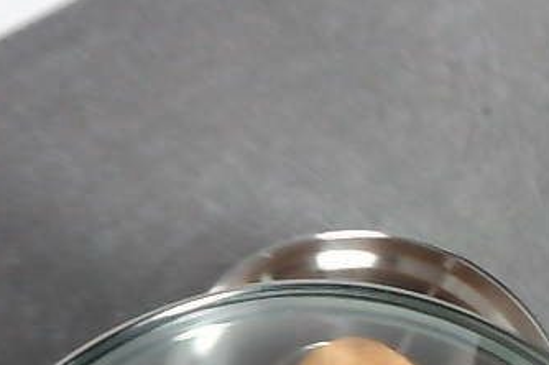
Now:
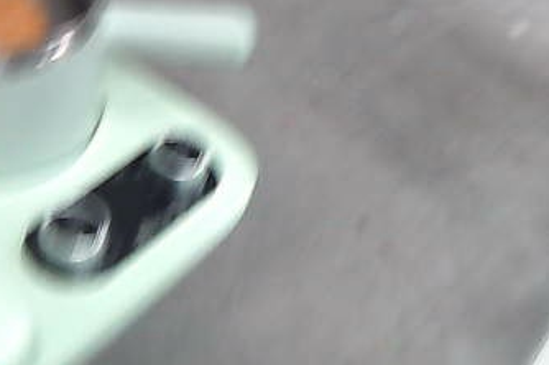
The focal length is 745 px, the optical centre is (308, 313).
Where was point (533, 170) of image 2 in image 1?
out of view
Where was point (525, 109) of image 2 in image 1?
out of view
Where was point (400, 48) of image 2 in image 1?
out of view
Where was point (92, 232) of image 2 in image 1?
out of view
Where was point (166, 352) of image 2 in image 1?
out of view
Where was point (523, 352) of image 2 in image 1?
out of view
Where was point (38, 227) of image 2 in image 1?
out of view
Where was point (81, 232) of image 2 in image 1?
out of view
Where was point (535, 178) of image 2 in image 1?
out of view
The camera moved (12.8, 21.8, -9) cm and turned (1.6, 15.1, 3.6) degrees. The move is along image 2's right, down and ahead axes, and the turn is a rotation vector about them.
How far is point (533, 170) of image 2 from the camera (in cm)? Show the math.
Match in image 1: out of view, so can't triangulate
Estimated depth ≈ 62.2 cm
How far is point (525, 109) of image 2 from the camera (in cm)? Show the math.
Match in image 1: out of view, so can't triangulate
Estimated depth ≈ 66.2 cm
